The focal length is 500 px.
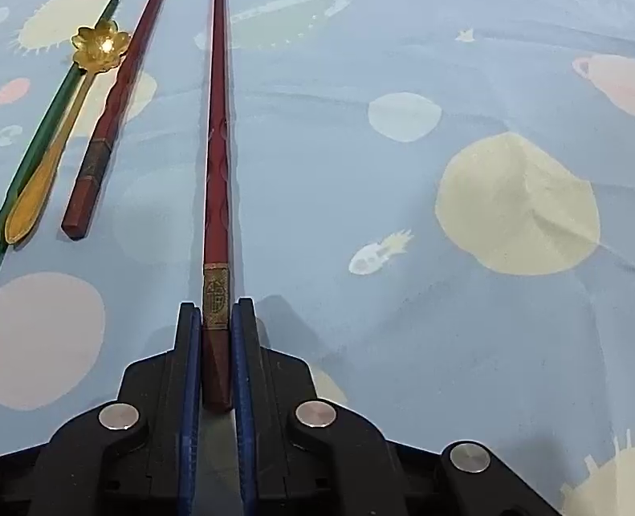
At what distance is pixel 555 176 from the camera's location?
147 millimetres

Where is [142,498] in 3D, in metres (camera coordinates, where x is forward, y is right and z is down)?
(0.063, -0.023, 0.036)

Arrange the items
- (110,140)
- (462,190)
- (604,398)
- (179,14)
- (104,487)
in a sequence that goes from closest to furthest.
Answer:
(104,487) → (604,398) → (462,190) → (110,140) → (179,14)

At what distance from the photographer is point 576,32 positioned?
18.7cm

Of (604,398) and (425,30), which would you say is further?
(425,30)

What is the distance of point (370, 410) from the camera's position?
0.117 m

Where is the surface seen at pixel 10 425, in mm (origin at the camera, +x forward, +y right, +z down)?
(117, -84, 51)

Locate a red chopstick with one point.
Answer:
(216,132)

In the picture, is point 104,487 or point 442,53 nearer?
point 104,487

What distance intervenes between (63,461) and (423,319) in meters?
0.092

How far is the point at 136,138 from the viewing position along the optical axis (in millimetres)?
171

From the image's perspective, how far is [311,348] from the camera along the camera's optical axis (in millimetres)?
126

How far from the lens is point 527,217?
140mm

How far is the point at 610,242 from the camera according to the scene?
0.134 metres

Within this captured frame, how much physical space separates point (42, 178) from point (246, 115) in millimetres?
80

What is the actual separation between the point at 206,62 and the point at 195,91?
0.018 m

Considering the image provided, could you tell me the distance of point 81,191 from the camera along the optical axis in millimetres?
153

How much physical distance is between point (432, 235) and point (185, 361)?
0.259 ft
